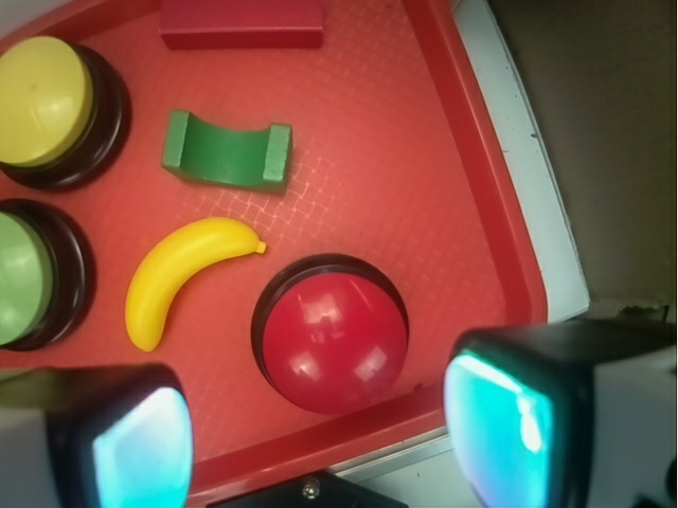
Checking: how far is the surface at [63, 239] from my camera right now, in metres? roughly 0.181 m
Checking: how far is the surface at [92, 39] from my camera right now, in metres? roughly 0.195 m
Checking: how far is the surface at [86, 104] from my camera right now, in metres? roughly 0.167 m
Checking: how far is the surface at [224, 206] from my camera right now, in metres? roughly 0.200 m
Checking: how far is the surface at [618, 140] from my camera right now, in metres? roughly 0.167 m
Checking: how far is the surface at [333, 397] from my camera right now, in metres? roughly 0.170 m
